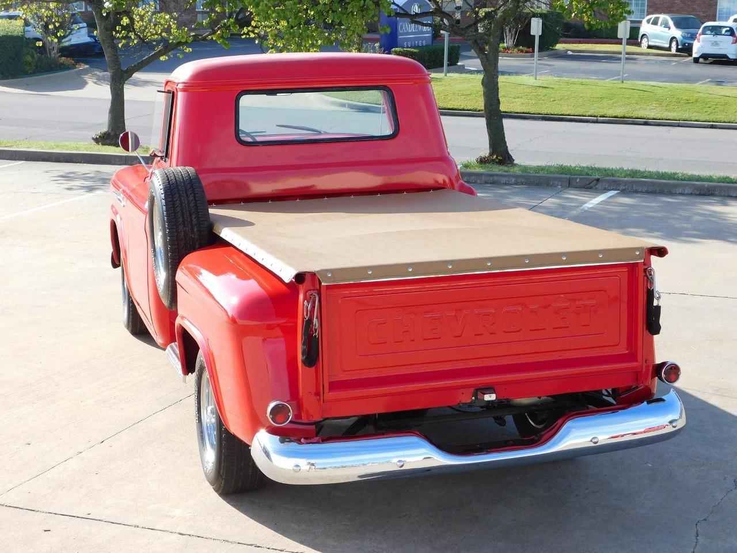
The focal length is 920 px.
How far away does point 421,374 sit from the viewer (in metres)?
3.99

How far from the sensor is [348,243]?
4254mm

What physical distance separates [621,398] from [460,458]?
0.97m

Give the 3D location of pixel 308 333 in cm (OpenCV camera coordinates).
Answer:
(-24, 23, 375)

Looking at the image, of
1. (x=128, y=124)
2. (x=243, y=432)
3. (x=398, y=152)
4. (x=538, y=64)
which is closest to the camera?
(x=243, y=432)

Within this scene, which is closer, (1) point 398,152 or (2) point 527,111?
(1) point 398,152

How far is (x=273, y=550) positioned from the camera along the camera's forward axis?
4066 mm

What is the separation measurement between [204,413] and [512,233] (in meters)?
1.78

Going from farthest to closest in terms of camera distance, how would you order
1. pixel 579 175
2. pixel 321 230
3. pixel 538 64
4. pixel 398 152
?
pixel 538 64 > pixel 579 175 > pixel 398 152 > pixel 321 230

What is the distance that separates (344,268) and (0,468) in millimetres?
2411

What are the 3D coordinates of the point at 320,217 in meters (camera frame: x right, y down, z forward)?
(-0.26, -0.32, 5.08)

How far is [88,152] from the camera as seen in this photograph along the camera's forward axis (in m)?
14.9

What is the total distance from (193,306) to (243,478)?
0.87 meters

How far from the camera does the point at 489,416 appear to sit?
4.33 meters

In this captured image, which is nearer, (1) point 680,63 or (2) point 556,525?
(2) point 556,525

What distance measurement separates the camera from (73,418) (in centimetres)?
549

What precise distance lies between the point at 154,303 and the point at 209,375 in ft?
4.21

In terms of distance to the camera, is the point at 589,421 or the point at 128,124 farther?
the point at 128,124

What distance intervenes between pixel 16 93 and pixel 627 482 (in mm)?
25348

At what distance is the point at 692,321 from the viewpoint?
23.1ft

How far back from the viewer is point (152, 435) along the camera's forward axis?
5.26 m

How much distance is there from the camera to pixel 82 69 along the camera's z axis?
31.8 m

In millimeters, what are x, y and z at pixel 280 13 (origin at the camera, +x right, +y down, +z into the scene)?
(-1167, -3492, 12273)
